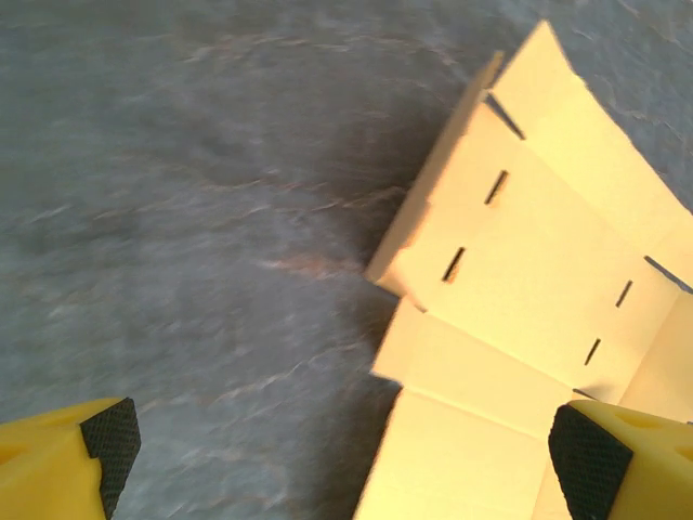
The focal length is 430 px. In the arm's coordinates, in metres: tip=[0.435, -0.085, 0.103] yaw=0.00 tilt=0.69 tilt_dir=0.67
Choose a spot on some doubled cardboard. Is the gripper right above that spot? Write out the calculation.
Doubled cardboard: pixel (523, 233)
Spot straight below the gripper: (227, 340)
Offset right in the picture ~ 0.160 m
Offset up in the picture ~ 0.043 m
Picture right, in the arm's axes = (cos(yaw), sin(yaw)) = (cos(0.00), sin(0.00)) = (1.000, 0.000)
Picture up, in the arm's axes = (-sin(yaw), cos(yaw)) = (0.000, 1.000)
Move = offset right * picture right + offset up * picture up = 0.160 * (1.000, 0.000) + 0.043 * (0.000, 1.000) = (0.160, 0.043) m
New position = tip + move = (0.435, -0.085) + (0.160, 0.043) = (0.595, -0.042) m
Length of the move = sqrt(0.160**2 + 0.043**2) = 0.166 m
Lined up (within 0.02 m)? 0.166 >= 0.02, so no
